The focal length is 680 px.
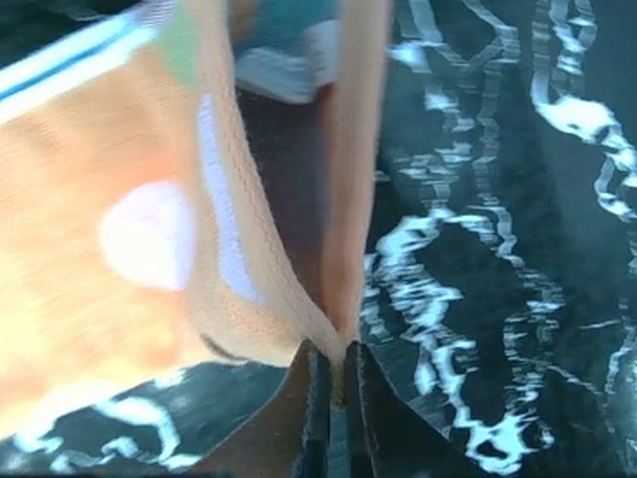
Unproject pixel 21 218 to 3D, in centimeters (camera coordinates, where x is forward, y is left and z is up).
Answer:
(25.8, 11.1, 0.8)

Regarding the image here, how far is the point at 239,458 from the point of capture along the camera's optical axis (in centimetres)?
8.5

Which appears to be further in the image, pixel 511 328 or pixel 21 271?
pixel 511 328

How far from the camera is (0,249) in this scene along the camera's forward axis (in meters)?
0.262

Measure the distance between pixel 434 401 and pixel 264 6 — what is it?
7.11 inches

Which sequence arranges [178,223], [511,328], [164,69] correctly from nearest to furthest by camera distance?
[164,69], [178,223], [511,328]

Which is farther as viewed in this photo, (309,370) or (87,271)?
(87,271)

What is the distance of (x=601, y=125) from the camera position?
257 millimetres

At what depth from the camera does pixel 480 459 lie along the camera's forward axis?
31.5cm

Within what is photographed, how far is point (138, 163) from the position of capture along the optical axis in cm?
25.3

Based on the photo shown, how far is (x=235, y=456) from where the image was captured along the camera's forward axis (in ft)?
0.281

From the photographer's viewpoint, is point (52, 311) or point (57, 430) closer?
point (52, 311)

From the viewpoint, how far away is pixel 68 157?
0.821 feet

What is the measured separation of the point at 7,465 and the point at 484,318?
22.2 cm

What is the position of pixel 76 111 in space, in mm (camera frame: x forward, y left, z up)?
(245, 85, 45)

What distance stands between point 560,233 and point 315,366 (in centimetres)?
17.8

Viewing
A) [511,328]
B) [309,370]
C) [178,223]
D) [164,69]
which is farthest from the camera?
[511,328]

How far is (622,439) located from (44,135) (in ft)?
0.941

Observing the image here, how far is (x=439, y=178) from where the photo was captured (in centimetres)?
26.2

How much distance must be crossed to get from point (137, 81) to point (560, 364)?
0.697 feet

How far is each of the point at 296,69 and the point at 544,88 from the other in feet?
0.304

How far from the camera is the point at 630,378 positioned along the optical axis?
0.302 meters

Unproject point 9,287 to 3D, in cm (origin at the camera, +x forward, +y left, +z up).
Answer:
(26.8, 12.1, -1.9)
